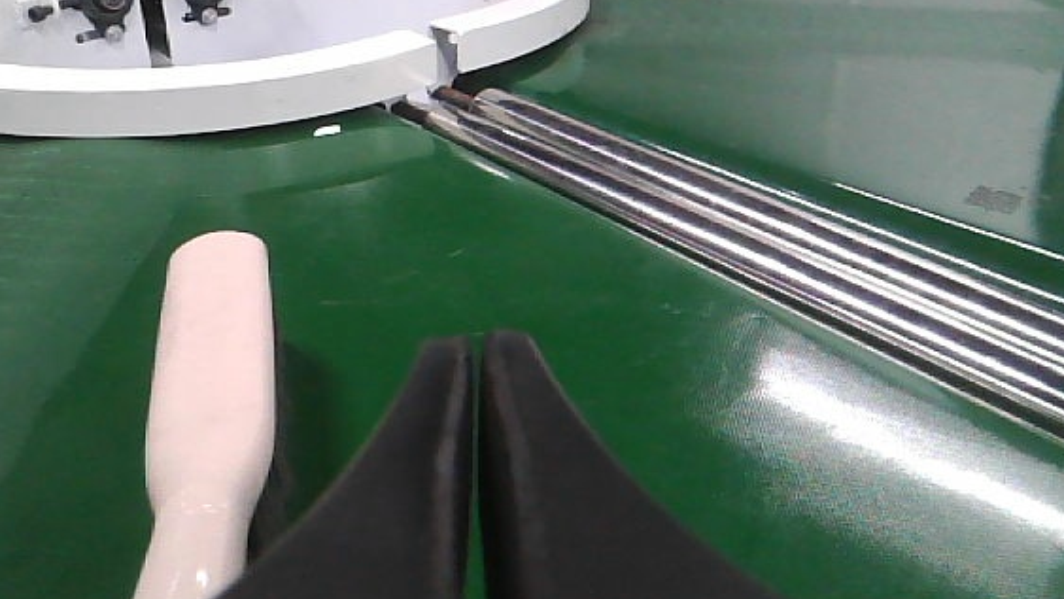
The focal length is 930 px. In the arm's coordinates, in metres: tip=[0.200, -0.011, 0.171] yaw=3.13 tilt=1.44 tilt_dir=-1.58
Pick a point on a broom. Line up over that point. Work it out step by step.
Broom: pixel (214, 392)
Spot straight below the gripper: below the picture
Offset right in the picture ~ -0.075 m
Offset up in the picture ~ 0.126 m
Picture right, in the arm's axes = (cos(yaw), sin(yaw)) = (cos(3.13), sin(3.13)) = (-1.000, 0.012)
Picture up, in the arm's axes = (-sin(yaw), cos(yaw)) = (-0.012, -1.000)
Move = offset right * picture right + offset up * picture up = -0.075 * (-1.000, 0.012) + 0.126 * (-0.012, -1.000) = (0.073, -0.127) m
Goal = tip + move = (0.200, -0.011) + (0.073, -0.127) = (0.273, -0.138) m
Distance to move = sqrt(0.073**2 + (-0.127)**2) = 0.146 m
Lined up before the move (within 0.02 m)? 0.146 >= 0.02, so no
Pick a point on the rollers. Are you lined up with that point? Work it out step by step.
Rollers: pixel (715, 222)
Spot straight below the gripper: below the picture
Offset right in the picture ~ 0.133 m
Offset up in the picture ~ 0.330 m
Picture right, in the arm's axes = (cos(yaw), sin(yaw)) = (cos(3.13), sin(3.13)) = (-1.000, 0.012)
Picture up, in the arm's axes = (-sin(yaw), cos(yaw)) = (-0.012, -1.000)
Move = offset right * picture right + offset up * picture up = 0.133 * (-1.000, 0.012) + 0.330 * (-0.012, -1.000) = (-0.137, -0.328) m
Goal = tip + move = (0.200, -0.011) + (-0.137, -0.328) = (0.063, -0.339) m
Distance to move = sqrt((-0.137)**2 + (-0.328)**2) = 0.355 m
Lined up (within 0.02 m)? 0.355 >= 0.02, so no
